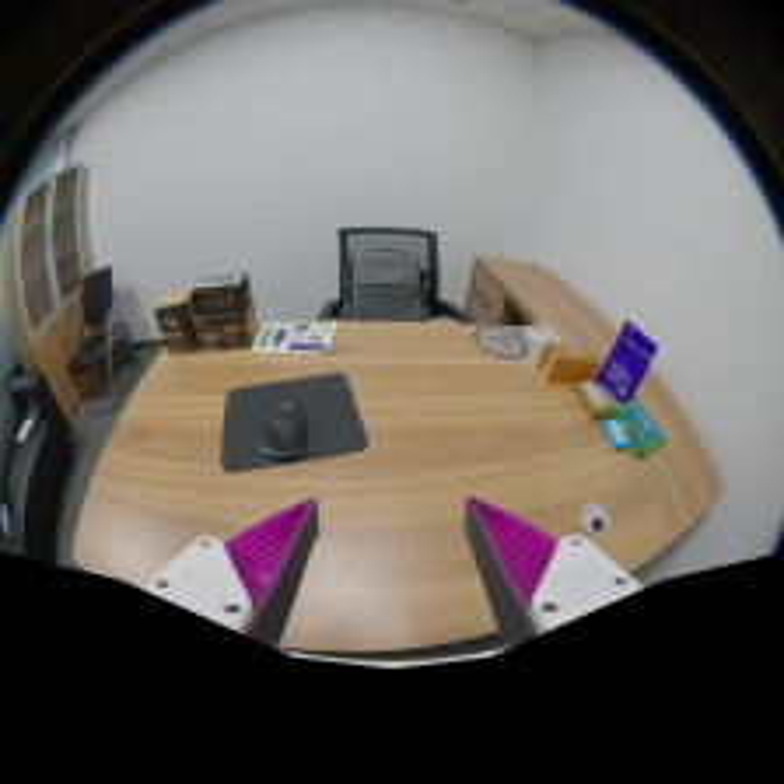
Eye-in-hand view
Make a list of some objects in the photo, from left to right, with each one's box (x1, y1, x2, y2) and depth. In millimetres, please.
1. brown cardboard box: [154, 290, 196, 354], 569 mm
2. brown cardboard box: [192, 298, 256, 350], 638 mm
3. brown cardboard box: [192, 273, 252, 315], 586 mm
4. black mouse pad: [220, 374, 368, 472], 546 mm
5. white printed paper: [252, 322, 336, 354], 735 mm
6. black computer mouse: [259, 402, 308, 458], 463 mm
7. black chair: [318, 228, 472, 322], 1110 mm
8. wooden cabinet: [466, 256, 532, 326], 1333 mm
9. orange box: [539, 343, 602, 382], 643 mm
10. brown cardboard box: [570, 382, 616, 420], 595 mm
11. blue packet: [595, 322, 658, 402], 610 mm
12. blue packet: [602, 420, 630, 452], 541 mm
13. green packet: [612, 402, 665, 455], 521 mm

